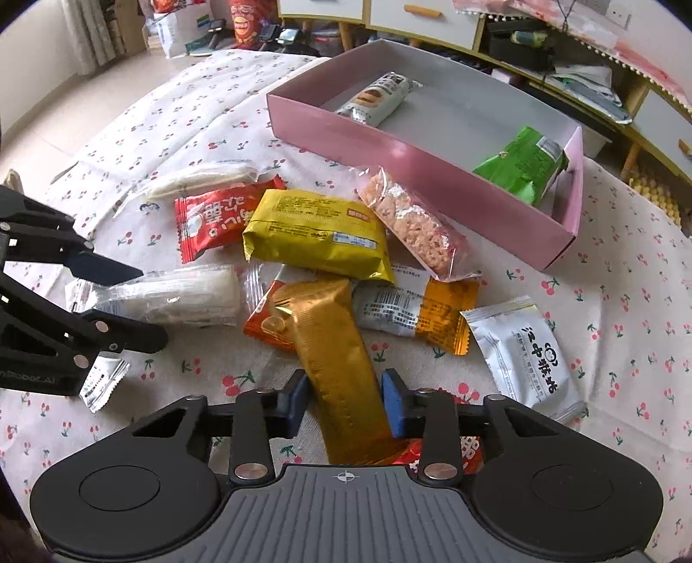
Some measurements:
The red pack seen at (212, 219) would linger in the frame longest under a pan in which direction, right or left?
left

Would you be wrong to say the red pack seen at (212, 219) is in neither the centre nor the right of the picture?
no

